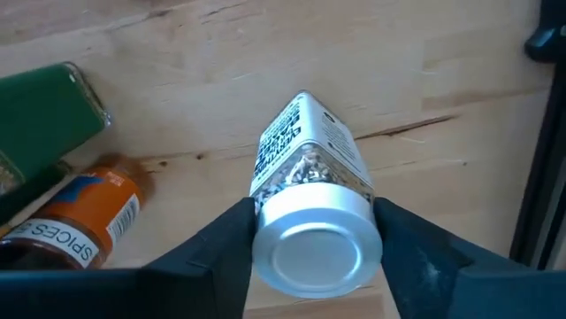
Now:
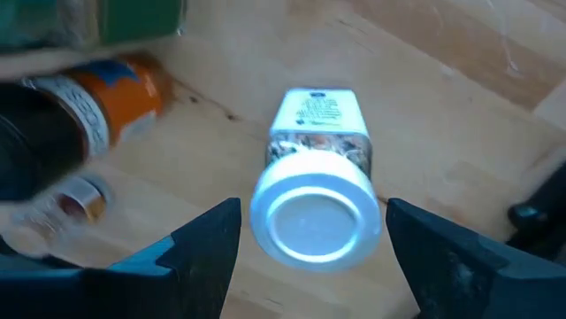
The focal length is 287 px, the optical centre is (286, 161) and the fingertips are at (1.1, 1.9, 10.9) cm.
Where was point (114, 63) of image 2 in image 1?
[74, 181]
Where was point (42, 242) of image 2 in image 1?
out of view
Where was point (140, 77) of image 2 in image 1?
[103, 177]
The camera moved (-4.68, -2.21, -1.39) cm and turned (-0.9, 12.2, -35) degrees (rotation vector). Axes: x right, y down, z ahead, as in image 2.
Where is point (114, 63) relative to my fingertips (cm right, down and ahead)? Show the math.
Match in image 1: (74, 181)
Lens distortion: small
Without the rotation = (74, 181) rotated by (0.9, -12.2, 35) degrees = (0, 8)
Shift in x = 0 − 114 = -114 px
Pixels from centre = 0 − 286 = -286 px
Depth = (focal length × move right − pixels from centre × move ahead) / shift = (287 × (-4.68) − (-286) × (-1.39)) / (-114) = (-1343.16 − 397.54) / (-114) = -1740.7 / (-114) = 15.3 cm
Right of the camera ≈ -9.3 cm
Down from the camera ≈ -5.3 cm
From the fingertips = (right, down, depth) − fingertips = (-9.3, -5.3, 15.3) − (1.1, 1.9, 10.9) = (-10.4, -7.2, 4.4) cm
Between the fingers? no
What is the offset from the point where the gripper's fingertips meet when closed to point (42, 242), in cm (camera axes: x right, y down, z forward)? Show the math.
Match in image 1: out of view, so can't triangulate
Estimated depth ≈ 19.4 cm
Right of the camera ≈ -16.7 cm
Down from the camera ≈ 5.5 cm
From the fingertips = (right, down, depth) − fingertips = (-16.7, 5.5, 19.4) − (1.1, 1.9, 10.9) = (-17.8, 3.6, 8.5) cm
Between the fingers? no
